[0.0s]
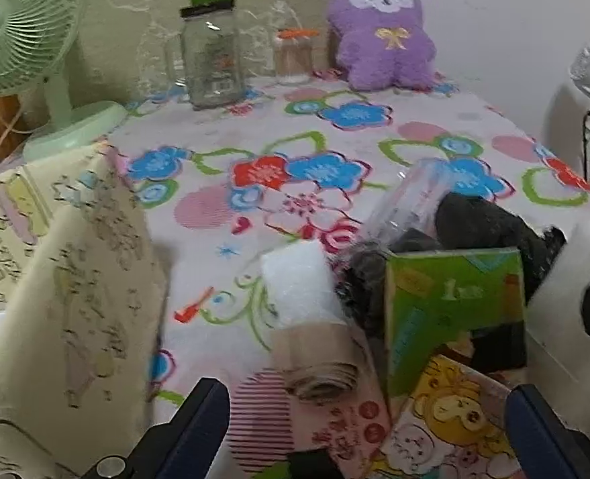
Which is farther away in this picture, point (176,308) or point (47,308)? point (176,308)
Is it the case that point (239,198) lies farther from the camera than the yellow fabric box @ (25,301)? yes
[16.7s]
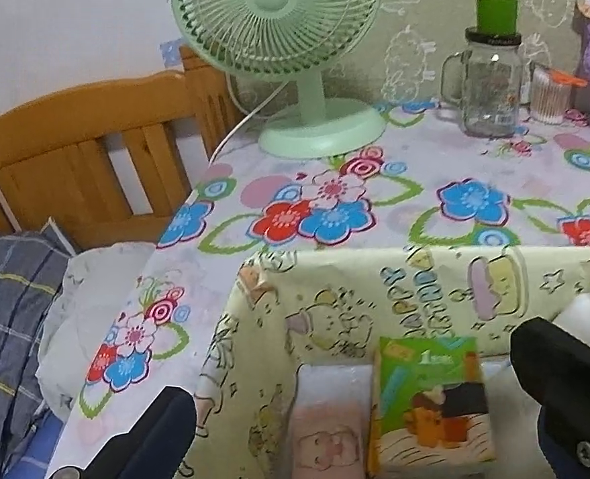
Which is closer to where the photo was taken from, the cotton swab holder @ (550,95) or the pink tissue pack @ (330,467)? the pink tissue pack
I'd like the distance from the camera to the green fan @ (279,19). ~14 in
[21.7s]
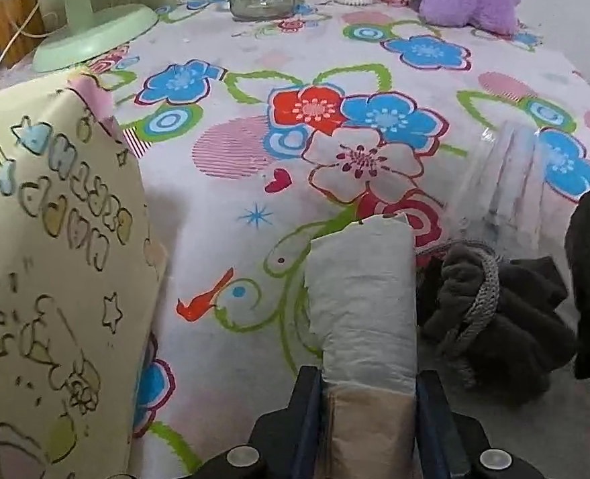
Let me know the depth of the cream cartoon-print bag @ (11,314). ~3 in
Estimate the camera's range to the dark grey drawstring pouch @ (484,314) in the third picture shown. ~5 in
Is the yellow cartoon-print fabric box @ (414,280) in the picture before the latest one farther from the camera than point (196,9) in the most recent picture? no
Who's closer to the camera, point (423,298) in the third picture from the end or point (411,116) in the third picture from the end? point (423,298) in the third picture from the end
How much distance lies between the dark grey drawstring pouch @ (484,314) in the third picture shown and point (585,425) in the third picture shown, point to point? ~3 in
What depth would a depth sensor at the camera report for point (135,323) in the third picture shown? ~6 in
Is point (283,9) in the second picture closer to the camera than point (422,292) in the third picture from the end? no
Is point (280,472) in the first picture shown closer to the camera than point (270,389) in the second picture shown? yes
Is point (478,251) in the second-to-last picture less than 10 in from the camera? yes
